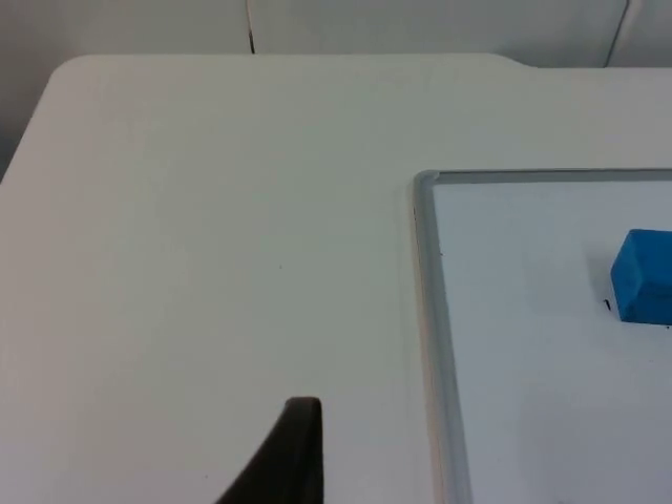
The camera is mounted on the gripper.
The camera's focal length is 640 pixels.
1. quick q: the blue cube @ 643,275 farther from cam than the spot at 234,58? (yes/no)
No.
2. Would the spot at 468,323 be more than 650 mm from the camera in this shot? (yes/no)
No.
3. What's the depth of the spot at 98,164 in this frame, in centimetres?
59.2 cm or so.
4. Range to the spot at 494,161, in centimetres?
About 59.7 cm.
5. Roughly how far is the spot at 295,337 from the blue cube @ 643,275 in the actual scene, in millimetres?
Approximately 247 mm.
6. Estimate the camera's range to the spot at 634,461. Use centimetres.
About 41.4 cm.
